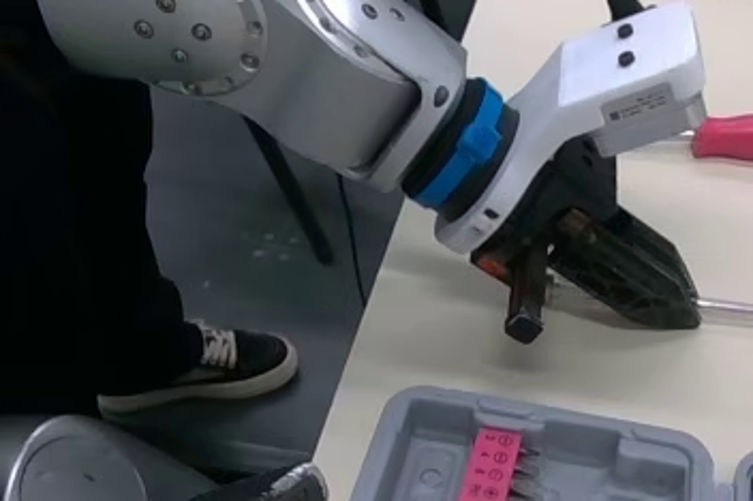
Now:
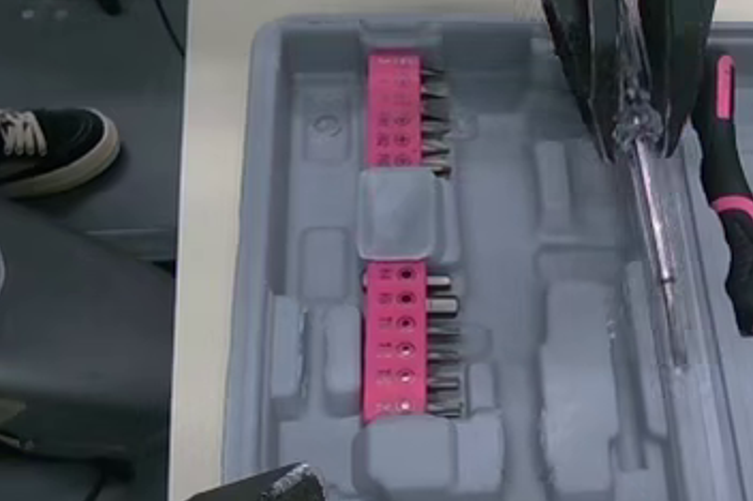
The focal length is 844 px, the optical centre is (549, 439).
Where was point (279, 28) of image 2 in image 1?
[410, 396]
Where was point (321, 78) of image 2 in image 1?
[438, 435]
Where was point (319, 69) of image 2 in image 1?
[438, 428]
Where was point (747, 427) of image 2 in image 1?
out of view
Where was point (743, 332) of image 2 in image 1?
out of view
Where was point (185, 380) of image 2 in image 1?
out of view
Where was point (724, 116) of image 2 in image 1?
out of view
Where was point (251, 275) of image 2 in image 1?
out of view
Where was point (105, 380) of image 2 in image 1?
out of view
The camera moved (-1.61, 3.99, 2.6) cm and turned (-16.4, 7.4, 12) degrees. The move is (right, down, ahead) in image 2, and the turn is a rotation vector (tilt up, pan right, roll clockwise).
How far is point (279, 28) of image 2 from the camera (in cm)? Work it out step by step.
Match in image 1: (410, 396)
Lens distortion: small
Without the rotation = (410, 396) rotated by (16.4, -7.4, -12) degrees = (251, 185)
Disparity in y = 185 - 28 = 157 px
Pixels from centre = 185 - 439 = -254 px
Depth = (focal length × move down - pixels from centre × move ahead) / disparity = (844 × 3.99 - (-254) × 2.6) / 157 = (3367.56 - (-660.4)) / 157 = 4027.96 / 157 = 25.7 cm
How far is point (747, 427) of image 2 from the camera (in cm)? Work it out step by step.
Match in image 1: out of view, so can't triangulate
Estimated depth ≈ 21.8 cm
